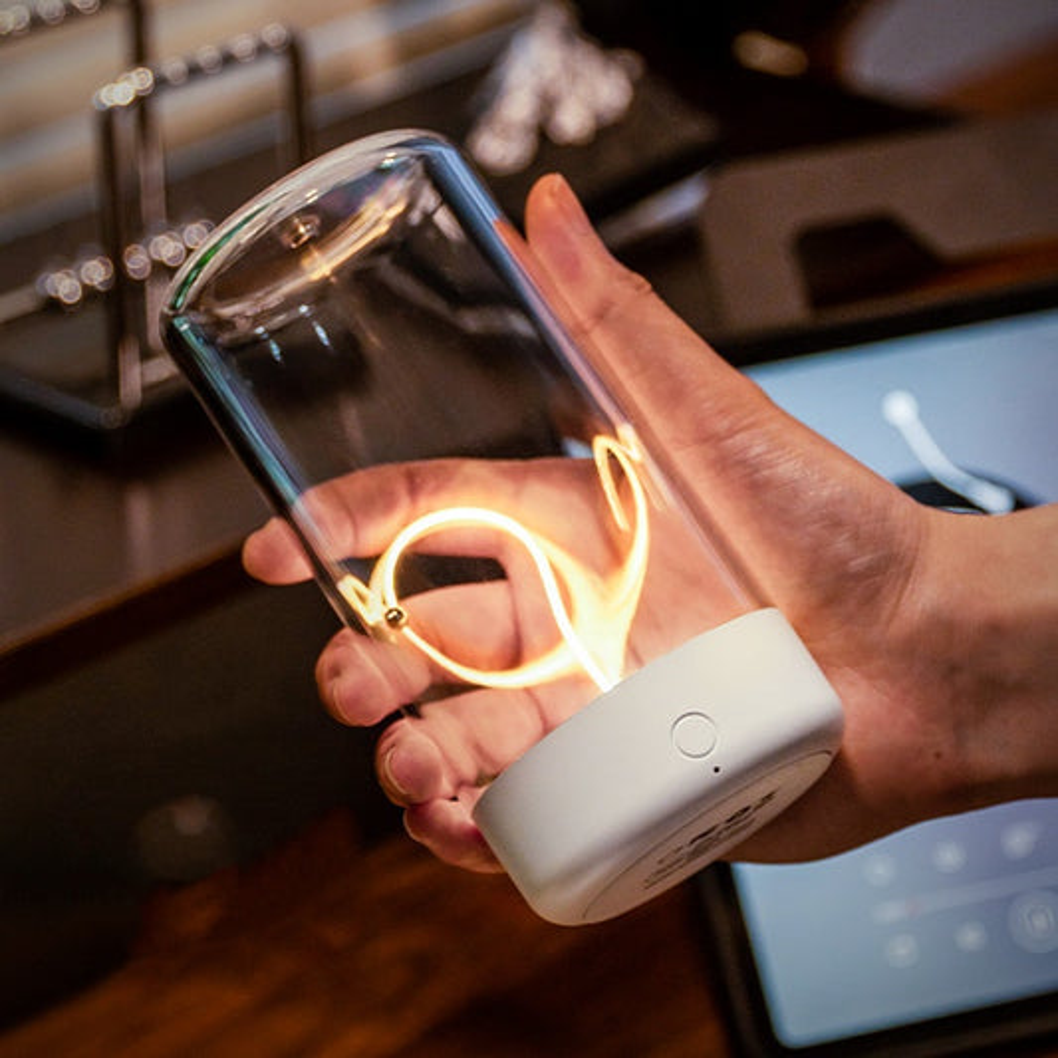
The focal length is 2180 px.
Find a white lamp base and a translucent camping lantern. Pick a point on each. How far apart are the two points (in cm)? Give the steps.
White lamp base: pixel (665, 773), depth ≈ 38.0 cm
Translucent camping lantern: pixel (499, 519), depth ≈ 43.3 cm
Gap across the image ≈ 5.4 cm
Depth gap = 43.3 − 38.0 = 5.3 cm
Straight-line distance = √(gap across the image² + depth gap²) = √(5.4² + 5.3²) = 7.6 cm
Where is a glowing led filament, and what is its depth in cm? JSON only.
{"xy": [558, 582], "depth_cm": 43.1}
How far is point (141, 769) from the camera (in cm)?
58.6
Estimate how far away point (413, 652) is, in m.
0.44
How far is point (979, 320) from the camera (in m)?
0.54
